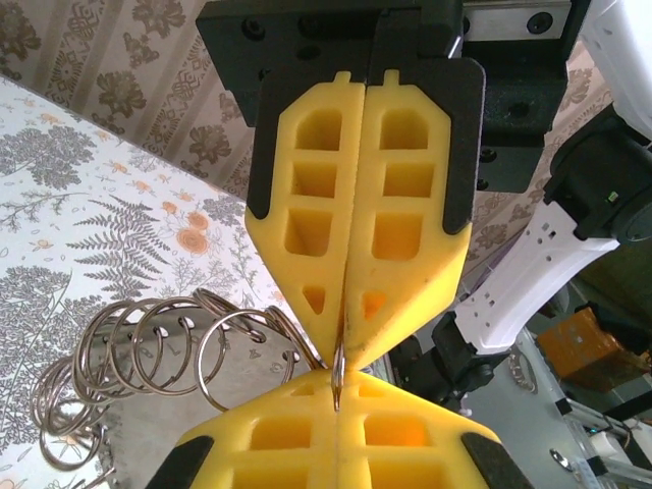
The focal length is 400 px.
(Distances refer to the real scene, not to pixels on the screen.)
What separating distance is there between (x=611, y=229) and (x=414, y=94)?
12.62 inches

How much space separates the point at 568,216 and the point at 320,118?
337 mm

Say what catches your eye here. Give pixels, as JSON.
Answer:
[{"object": "keyring", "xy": [153, 346]}]

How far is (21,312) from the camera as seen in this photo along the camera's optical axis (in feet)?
1.040

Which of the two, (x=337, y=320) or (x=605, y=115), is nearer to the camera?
(x=337, y=320)

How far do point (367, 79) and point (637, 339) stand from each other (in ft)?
13.076

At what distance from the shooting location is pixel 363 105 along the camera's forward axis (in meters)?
0.093

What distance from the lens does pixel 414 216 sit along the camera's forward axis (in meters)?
0.085

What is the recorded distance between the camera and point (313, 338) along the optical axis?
0.085 m

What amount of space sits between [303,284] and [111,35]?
60.0 centimetres

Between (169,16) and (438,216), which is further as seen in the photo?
(169,16)

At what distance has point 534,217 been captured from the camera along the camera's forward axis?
391 millimetres

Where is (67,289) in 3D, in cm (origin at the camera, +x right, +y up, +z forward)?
(-23.5, -4.0, 35.3)

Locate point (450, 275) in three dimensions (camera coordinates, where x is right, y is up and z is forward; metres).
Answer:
(0.026, -0.007, 0.086)

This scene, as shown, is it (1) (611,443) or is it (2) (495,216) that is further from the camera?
(1) (611,443)

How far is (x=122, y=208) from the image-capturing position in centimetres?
45.8

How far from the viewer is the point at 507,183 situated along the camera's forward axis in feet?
0.463

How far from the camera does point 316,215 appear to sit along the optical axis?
3.57 inches
